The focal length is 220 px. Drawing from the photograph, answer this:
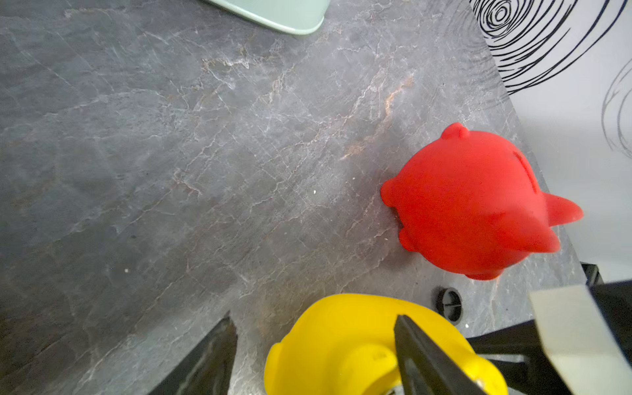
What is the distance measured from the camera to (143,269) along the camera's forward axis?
134 millimetres

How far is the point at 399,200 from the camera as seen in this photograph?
0.683 ft

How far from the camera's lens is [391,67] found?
279 mm

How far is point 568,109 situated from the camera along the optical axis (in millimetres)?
411

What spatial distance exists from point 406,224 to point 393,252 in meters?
0.033

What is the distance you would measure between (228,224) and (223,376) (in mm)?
93

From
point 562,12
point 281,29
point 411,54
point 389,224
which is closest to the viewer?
point 281,29

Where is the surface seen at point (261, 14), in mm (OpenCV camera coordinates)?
(-42, -139, 178)

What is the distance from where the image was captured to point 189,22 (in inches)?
6.86

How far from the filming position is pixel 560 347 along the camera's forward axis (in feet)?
0.281

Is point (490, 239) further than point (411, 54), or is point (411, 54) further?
point (411, 54)

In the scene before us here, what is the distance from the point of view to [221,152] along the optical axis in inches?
6.57

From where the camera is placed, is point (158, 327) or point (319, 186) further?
point (319, 186)

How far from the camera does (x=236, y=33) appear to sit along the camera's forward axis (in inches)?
7.52

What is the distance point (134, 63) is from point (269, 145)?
0.339 ft

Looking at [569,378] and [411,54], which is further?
[411,54]

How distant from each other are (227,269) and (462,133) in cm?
19.9

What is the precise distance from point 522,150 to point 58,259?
2.002 ft

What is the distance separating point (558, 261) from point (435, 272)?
32.5cm

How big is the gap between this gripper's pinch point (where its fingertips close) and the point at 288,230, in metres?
0.090

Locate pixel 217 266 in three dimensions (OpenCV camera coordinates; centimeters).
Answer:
(-6.6, 4.3, 15.2)

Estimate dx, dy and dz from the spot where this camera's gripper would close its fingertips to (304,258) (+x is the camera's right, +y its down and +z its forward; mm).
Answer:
(-8, -5, 85)

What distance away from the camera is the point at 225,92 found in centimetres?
17.7

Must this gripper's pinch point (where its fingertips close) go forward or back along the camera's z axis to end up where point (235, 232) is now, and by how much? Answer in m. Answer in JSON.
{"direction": "forward", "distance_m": 0.065}

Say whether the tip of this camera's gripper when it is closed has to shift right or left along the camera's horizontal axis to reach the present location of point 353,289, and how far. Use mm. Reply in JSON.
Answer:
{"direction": "right", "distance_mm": 34}

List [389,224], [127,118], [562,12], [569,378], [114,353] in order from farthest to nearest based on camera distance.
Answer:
[562,12] → [389,224] → [127,118] → [114,353] → [569,378]

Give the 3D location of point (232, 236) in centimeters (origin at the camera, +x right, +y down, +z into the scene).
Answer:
(-5.9, 2.5, 15.9)
